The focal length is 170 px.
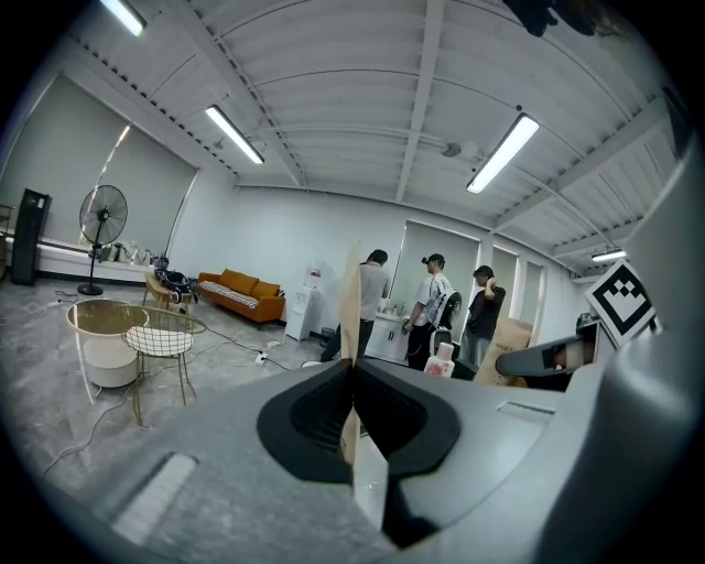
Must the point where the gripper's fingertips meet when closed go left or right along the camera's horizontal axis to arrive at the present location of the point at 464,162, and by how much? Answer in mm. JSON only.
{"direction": "right", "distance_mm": 1445}

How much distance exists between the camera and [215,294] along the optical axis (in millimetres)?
2488

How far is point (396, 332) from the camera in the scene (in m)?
2.271

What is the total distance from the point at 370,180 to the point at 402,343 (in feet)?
9.035

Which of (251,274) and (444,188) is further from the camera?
(251,274)

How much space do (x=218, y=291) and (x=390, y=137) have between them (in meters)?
3.541

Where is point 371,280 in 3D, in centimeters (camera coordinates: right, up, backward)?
(23.6, -0.6, -191.2)

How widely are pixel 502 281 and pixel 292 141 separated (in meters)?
4.548

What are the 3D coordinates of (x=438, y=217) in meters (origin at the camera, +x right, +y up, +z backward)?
(1.702, 1.213, -2.909)

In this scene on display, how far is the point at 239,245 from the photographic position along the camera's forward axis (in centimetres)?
322.1

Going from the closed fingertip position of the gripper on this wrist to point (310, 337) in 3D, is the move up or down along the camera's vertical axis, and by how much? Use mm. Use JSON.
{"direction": "down", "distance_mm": 955}

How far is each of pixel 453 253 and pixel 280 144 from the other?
3562 millimetres

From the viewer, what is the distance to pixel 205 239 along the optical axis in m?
3.031

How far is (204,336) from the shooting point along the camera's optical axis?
157.7cm

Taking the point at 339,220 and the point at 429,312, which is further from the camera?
the point at 339,220

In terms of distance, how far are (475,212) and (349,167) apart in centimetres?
241.7

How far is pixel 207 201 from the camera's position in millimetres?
2825

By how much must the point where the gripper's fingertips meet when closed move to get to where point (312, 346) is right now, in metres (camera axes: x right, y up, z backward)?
(-0.613, -0.982, -2.330)

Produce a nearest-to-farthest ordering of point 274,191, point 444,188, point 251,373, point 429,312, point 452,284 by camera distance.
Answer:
point 251,373, point 429,312, point 444,188, point 452,284, point 274,191

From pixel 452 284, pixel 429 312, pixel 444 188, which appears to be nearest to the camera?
pixel 429 312

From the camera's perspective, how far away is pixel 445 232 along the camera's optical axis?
115.56 inches

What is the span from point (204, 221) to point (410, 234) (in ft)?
14.566

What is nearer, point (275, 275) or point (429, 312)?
point (429, 312)

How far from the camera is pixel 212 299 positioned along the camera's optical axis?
2522 mm

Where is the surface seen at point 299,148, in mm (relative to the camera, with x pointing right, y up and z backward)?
(-835, 2107, -2185)

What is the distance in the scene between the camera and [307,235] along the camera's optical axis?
308.9 centimetres

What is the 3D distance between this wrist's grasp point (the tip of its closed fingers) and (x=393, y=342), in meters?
2.387
